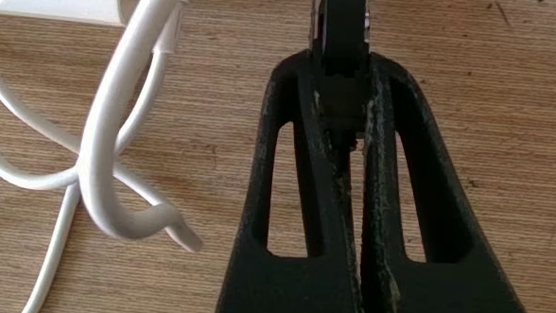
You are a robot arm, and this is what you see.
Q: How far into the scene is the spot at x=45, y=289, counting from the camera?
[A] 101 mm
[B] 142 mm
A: B
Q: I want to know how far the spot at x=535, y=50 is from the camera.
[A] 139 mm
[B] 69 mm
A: A
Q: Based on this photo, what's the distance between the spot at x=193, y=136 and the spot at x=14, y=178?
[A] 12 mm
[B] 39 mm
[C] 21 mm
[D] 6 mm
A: B
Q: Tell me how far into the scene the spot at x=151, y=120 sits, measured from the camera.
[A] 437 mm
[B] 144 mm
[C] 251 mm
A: B
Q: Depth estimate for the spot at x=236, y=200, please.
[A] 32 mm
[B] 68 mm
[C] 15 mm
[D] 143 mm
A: D
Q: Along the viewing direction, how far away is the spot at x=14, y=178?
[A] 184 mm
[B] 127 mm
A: B
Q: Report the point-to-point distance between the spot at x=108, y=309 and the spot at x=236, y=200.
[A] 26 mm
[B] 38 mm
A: B
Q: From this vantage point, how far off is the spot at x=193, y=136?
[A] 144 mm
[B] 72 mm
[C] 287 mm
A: A
